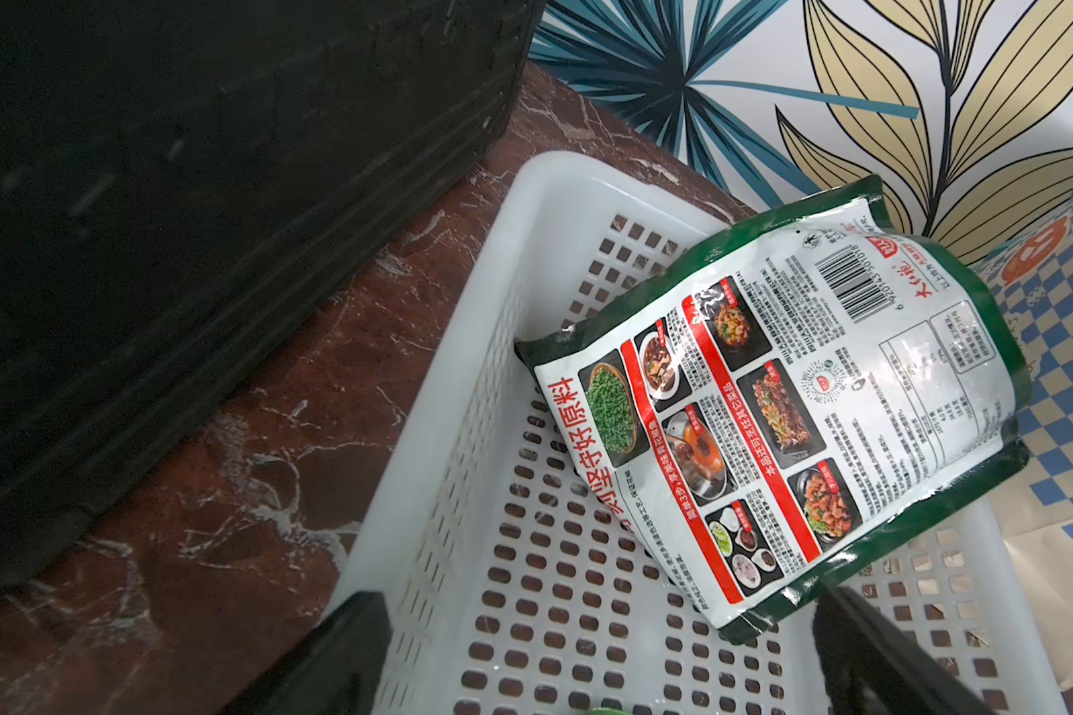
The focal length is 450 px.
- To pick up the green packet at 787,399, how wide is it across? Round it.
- 20 cm.
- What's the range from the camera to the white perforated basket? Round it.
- 21 cm.
